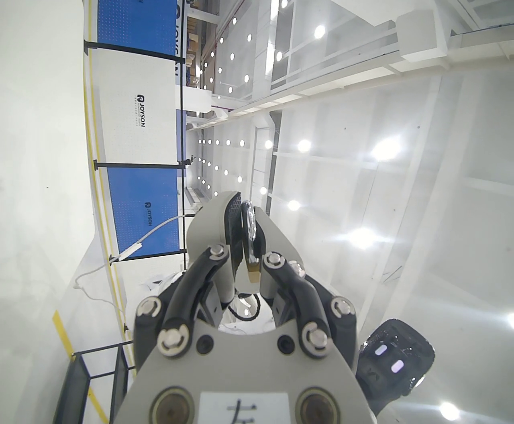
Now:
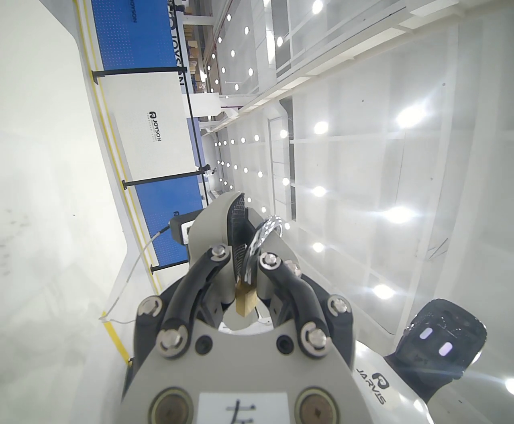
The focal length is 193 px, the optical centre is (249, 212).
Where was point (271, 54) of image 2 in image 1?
[269, 66]
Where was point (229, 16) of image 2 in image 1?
[234, 19]
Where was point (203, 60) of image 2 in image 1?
[201, 55]
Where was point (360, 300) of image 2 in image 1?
hidden
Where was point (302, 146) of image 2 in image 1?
[284, 159]
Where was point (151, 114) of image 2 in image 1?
[139, 97]
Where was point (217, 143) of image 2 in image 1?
[202, 141]
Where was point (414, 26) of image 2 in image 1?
[403, 69]
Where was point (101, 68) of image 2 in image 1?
[95, 39]
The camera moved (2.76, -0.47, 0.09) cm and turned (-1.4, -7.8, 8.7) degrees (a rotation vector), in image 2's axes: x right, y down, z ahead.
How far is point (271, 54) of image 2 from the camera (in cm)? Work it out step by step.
Same point in image 1: (269, 66)
Lens distortion: too large to triangulate
Estimated depth ≈ 471.4 cm
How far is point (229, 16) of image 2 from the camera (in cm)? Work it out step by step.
Same point in image 1: (234, 19)
Lens distortion: too large to triangulate
Estimated depth ≈ 575.4 cm
